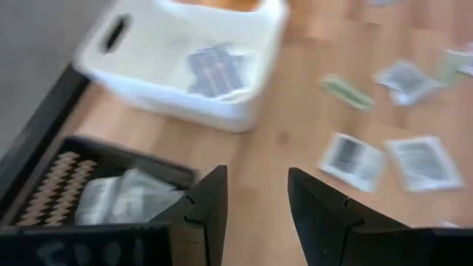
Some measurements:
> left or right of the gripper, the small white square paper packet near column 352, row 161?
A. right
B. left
A.
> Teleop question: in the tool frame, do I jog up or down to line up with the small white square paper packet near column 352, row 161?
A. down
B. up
A.
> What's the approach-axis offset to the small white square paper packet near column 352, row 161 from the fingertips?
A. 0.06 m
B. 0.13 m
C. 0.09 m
B.
